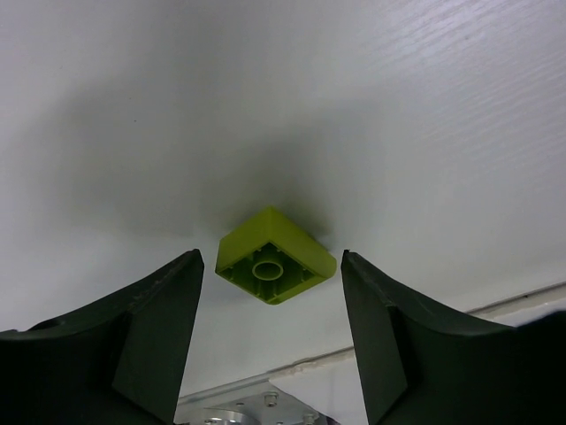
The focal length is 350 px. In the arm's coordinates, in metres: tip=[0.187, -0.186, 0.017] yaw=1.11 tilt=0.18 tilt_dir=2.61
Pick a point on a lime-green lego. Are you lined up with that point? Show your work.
Lime-green lego: pixel (274, 257)
Where the gripper would land: (270, 256)
Offset right in the picture ~ 0.002 m
Offset up in the picture ~ 0.003 m
Picture right, in the arm's axes = (cos(yaw), sin(yaw)) = (cos(1.11), sin(1.11)) = (0.445, 0.896)
Picture up, in the arm's axes = (-sin(yaw), cos(yaw)) = (-0.896, 0.445)
Move = offset right * picture right + offset up * picture up = 0.002 * (0.445, 0.896) + 0.003 * (-0.896, 0.445) = (-0.002, 0.003) m
Goal = tip + move = (0.187, -0.186) + (-0.002, 0.003) = (0.185, -0.183) m
Distance to move = sqrt((-0.002)**2 + 0.003**2) = 0.004 m
Lined up (within 0.02 m)? 0.004 < 0.02, so yes
